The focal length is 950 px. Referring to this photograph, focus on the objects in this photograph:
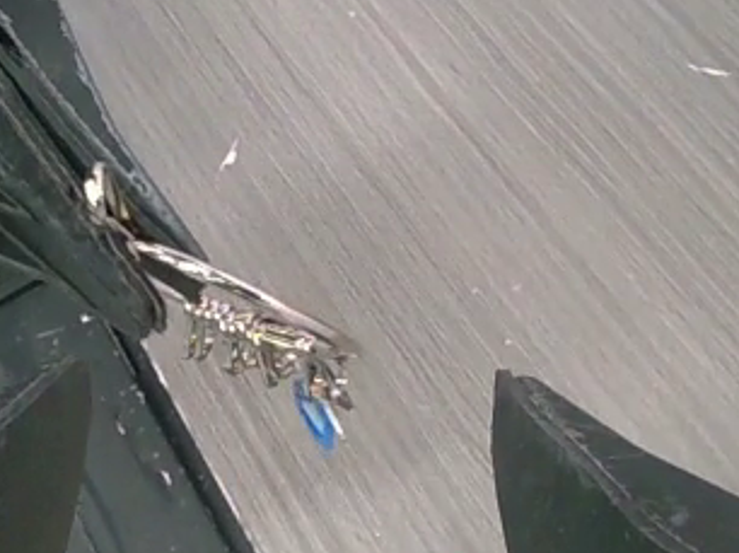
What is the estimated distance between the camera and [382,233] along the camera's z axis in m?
0.54

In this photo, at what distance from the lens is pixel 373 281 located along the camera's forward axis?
53.2 cm

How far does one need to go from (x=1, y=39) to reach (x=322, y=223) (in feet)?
1.19

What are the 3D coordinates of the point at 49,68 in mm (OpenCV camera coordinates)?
(-67, -44, 194)

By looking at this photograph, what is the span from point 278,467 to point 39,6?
340mm

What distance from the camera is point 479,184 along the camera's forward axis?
1.816 ft

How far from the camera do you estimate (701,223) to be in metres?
0.54

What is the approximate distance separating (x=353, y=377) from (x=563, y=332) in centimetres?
11.6

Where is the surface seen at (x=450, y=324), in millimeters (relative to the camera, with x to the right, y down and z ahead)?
(43, 26, 521)

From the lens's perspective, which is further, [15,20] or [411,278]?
[411,278]

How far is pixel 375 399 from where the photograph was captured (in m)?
0.51

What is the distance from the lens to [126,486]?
489 mm

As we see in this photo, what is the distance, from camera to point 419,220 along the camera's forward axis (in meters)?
0.55

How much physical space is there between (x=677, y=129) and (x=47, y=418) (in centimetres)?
50.4

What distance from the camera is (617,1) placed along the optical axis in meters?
0.60

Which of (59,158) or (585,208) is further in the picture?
(585,208)

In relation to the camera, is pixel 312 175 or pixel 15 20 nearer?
pixel 15 20

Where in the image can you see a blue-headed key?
(317, 411)
